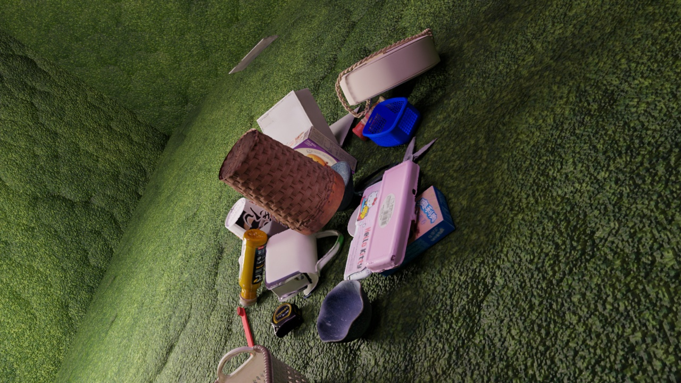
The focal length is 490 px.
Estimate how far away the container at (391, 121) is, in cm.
102.9
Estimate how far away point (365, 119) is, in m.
1.111
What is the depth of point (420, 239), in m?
0.801
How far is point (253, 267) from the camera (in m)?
1.079
